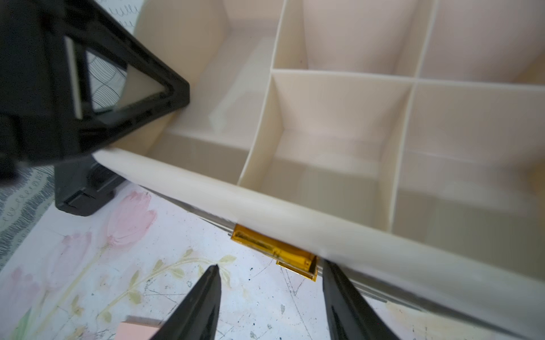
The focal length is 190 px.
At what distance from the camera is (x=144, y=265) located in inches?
13.18

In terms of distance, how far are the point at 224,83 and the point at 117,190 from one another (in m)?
0.438

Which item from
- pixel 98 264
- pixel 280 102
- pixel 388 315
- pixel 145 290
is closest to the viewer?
pixel 280 102

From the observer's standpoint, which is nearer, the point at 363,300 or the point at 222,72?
the point at 363,300

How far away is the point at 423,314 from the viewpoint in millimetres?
231

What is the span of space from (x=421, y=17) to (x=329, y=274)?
0.107m

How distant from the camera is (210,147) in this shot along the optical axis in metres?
0.119

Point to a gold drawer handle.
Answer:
(271,247)

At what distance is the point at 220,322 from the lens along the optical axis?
272 mm

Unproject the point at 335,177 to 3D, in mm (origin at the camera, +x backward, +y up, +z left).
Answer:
(-99, -5, -34)

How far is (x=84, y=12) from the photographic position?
73 millimetres

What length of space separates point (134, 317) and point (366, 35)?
0.438m

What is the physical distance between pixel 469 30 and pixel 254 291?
0.321 meters

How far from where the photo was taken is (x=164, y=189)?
0.282 ft

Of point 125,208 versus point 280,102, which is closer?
point 280,102

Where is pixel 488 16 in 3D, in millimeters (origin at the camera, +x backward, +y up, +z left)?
(-76, 56, -87)

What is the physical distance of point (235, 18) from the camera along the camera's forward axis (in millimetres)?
150

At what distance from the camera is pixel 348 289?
0.073 meters
